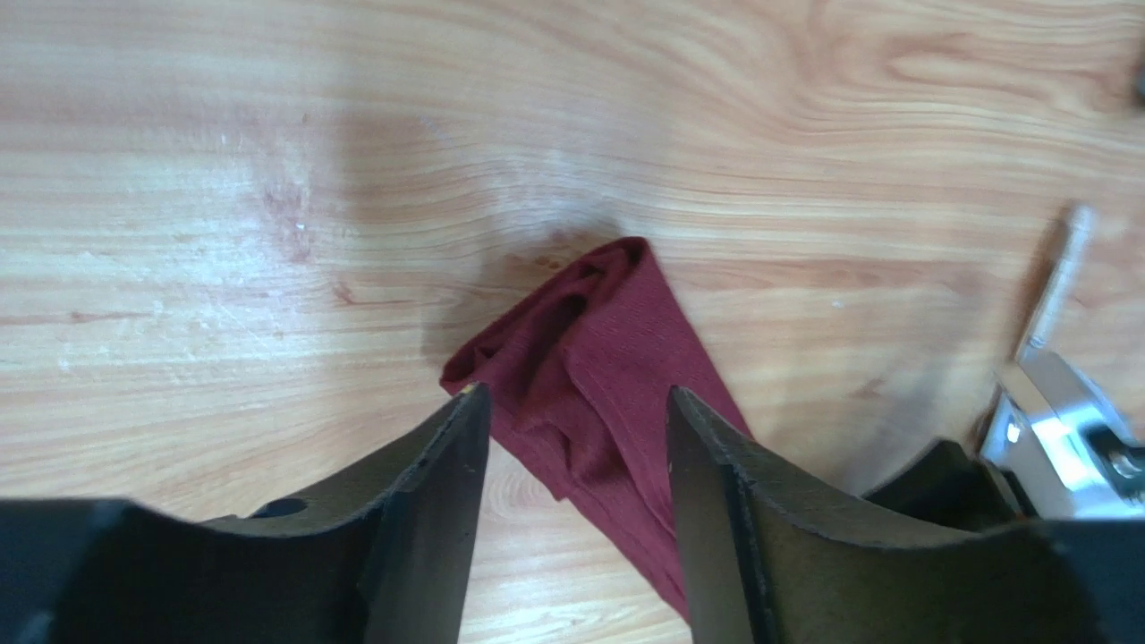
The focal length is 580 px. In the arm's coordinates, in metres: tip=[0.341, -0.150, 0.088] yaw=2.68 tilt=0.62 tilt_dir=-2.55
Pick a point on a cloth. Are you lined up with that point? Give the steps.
Cloth: pixel (582, 356)
Going straight down, the gripper lands at: (516, 318)
Error right in the image ≈ 0.021 m
Error up in the image ≈ -0.013 m
Image right, in the arm's axes = (cos(yaw), sin(yaw)) = (cos(2.68), sin(2.68)) = (-0.895, 0.445)
Image up, in the arm's axes = (-sin(yaw), cos(yaw)) = (-0.445, -0.895)
Move = error right × image right + error up × image up = 0.021 × (-0.895, 0.445) + (-0.013) × (-0.445, -0.895) = (-0.013, 0.021) m
New position = tip + move = (0.341, -0.150) + (-0.013, 0.021) = (0.328, -0.129) m
Length of the move = √((-0.013)² + 0.021²) = 0.025 m
Lined up (within 0.02 m)? 0.025 ≥ 0.02, so no
